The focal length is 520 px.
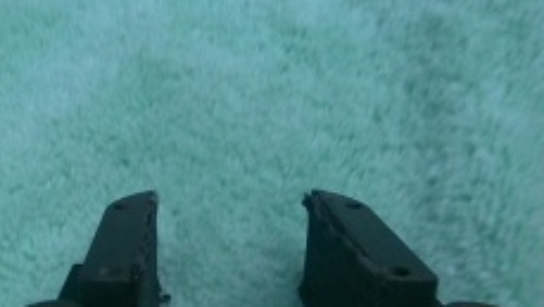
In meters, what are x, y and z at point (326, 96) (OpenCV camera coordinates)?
(0.013, -0.014, 0.133)

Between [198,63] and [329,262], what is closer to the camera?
[329,262]

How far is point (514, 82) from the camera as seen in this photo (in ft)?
0.454

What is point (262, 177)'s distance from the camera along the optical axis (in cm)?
11.0

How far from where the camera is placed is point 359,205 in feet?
0.297

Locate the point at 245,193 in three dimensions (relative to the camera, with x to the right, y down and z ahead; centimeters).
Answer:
(-0.6, 0.8, 10.6)

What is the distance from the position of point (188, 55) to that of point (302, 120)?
0.038m

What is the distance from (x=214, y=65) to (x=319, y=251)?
6.9 centimetres

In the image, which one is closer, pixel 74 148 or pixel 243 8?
pixel 74 148

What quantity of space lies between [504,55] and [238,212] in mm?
87

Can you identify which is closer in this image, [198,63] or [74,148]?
[74,148]

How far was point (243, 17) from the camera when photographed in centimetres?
15.7

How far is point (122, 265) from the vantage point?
0.067 meters

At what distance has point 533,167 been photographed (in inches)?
4.63

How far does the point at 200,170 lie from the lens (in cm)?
11.0

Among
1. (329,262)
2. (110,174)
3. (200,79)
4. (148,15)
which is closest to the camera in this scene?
(329,262)

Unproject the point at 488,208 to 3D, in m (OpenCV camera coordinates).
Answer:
(0.041, 0.011, 0.107)

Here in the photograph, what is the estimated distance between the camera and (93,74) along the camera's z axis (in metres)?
0.132

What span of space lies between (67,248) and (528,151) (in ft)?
0.324

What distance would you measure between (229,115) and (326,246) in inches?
1.96

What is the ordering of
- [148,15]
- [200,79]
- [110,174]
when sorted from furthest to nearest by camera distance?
[148,15], [200,79], [110,174]

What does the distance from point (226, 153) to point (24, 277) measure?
0.050m

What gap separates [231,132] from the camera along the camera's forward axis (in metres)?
0.120
